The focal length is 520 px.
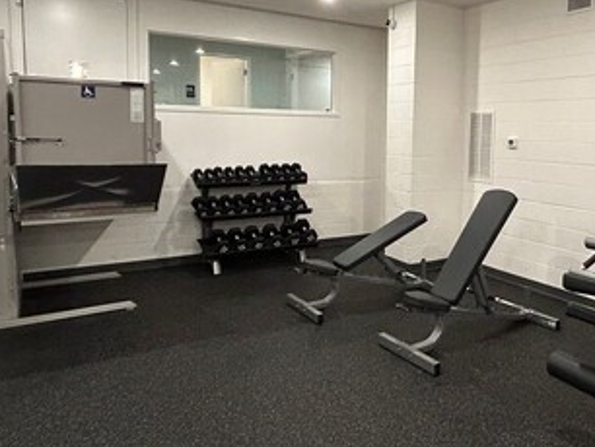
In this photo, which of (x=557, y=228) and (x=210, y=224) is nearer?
(x=557, y=228)

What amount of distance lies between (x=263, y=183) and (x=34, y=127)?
2.26 meters

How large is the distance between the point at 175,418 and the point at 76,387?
2.43 ft

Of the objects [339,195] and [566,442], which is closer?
[566,442]

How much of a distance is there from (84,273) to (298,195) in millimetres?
2255

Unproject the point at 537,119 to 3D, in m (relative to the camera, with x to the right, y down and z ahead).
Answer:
(2.26, -0.98, 4.49)

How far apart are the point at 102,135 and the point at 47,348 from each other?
1.74m

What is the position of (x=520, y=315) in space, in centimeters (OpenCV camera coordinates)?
(177, 72, 393)

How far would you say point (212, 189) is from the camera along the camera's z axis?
5.84 metres

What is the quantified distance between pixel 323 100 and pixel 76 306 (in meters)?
3.46

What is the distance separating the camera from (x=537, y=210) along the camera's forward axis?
458 cm

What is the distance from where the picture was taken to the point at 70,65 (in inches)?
203

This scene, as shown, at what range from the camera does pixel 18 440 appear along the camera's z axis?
2.80m

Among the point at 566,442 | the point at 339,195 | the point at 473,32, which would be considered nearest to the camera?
the point at 566,442

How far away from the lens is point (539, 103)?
4.46m

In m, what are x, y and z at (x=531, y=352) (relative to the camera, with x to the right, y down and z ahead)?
(1.60, 0.87, 3.40)

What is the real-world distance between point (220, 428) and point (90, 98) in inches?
119

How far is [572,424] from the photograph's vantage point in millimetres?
2554

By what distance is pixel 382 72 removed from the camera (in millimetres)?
6544

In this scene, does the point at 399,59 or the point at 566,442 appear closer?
the point at 566,442

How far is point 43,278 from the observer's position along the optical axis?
542 cm

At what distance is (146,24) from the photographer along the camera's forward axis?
538 cm

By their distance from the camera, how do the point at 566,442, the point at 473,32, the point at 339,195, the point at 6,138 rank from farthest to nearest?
the point at 339,195 → the point at 473,32 → the point at 6,138 → the point at 566,442
